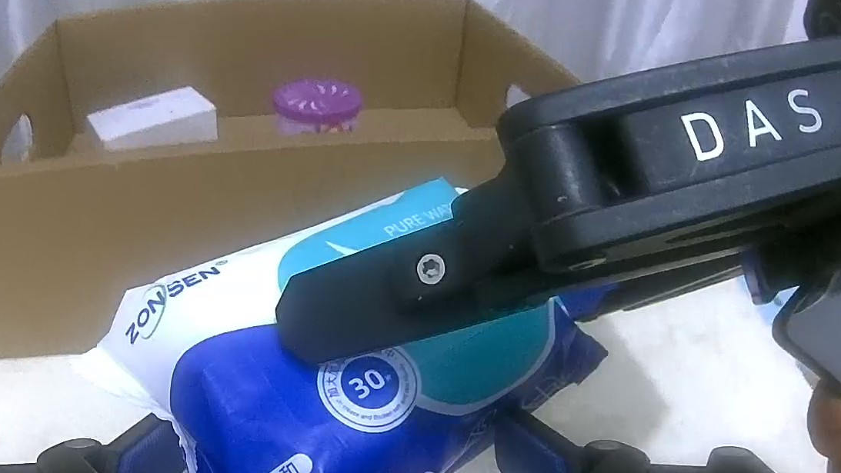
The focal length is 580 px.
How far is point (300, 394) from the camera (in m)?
0.109
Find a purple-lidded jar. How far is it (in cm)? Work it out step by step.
Location: (306, 106)
Edge pixels: (274, 108), (362, 103)
Apparent size = √((362 − 274)² + (108 − 103)²) = 88 px
True size ≈ 6.8 cm
Distance from the camera = focal length × true size / apparent size = 580 × 6.8 / 88 = 44.8 cm
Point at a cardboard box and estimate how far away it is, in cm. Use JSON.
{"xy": [37, 245], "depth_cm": 25.5}
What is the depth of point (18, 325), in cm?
28.6
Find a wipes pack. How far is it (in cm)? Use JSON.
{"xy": [302, 457], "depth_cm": 10.4}
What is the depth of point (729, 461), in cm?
7.8
